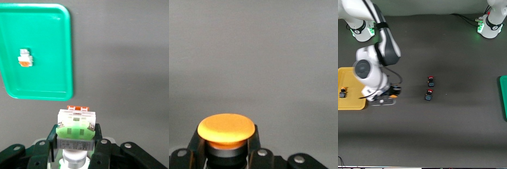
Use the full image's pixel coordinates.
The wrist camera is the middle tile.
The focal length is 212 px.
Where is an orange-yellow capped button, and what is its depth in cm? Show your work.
Pixel: (226, 129)
Edges: (197, 127), (253, 132)
Span in the image = sqrt((253 - 197)^2 + (132 - 127)^2) = 56 px
Physical span: about 3.8 cm
Depth = focal length * physical span / span in the image = 212 * 3.8 / 56 = 14.4 cm
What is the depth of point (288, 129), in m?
0.363
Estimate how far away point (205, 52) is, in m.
0.354
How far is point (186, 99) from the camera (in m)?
0.372
